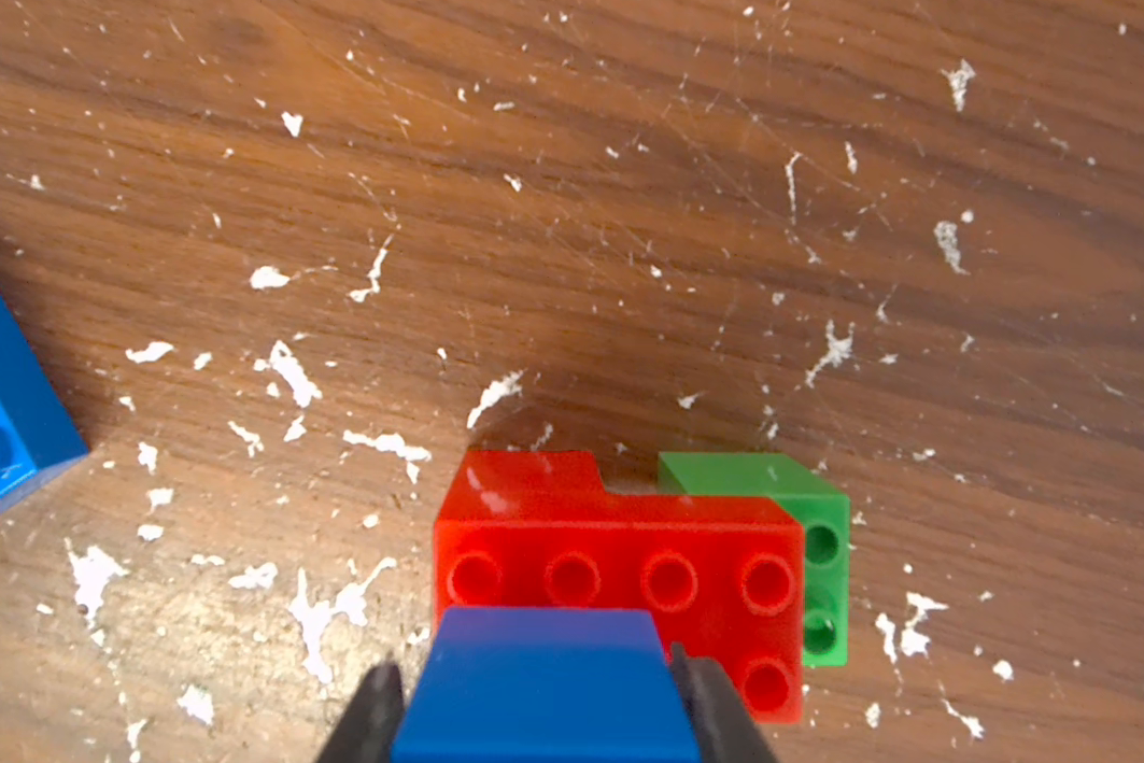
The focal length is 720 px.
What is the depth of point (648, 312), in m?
0.18
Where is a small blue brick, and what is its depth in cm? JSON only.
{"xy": [540, 753], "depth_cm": 7.2}
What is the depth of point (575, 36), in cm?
18.1
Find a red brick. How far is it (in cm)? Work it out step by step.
Location: (616, 576)
Endpoints: (442, 506), (805, 622)
Span in the image = √((805 - 442)² + (622 - 506)²) = 381 px
Actual span ≈ 6.5 cm
Depth = focal length · actual span / span in the image = 720 · 6.5 / 381 = 12.3 cm
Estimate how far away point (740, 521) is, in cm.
12.3
